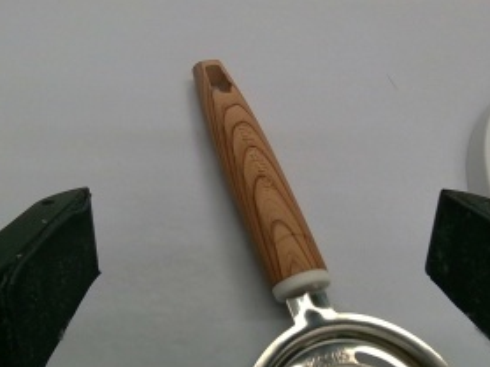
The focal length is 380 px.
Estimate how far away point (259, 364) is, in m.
0.11
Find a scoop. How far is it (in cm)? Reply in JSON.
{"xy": [345, 362], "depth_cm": 11.6}
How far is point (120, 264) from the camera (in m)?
0.14
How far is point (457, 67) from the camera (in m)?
0.22
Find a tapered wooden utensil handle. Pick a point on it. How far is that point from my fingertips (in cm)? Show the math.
Where the fingertips would meet: pixel (256, 207), depth: about 11.2 cm
Tapered wooden utensil handle: pixel (257, 183), depth: about 14.2 cm
Ahead = object depth - fingertip depth = 14.2 - 11.2 = 3.0 cm
Right of the fingertips: about 0.3 cm
Down from the fingertips: about -0.8 cm
Distance = sqrt(ahead^2 + right^2 + down^2) = sqrt(3.0^2 + 0.3^2 + (-0.8)^2) = 3.1 cm
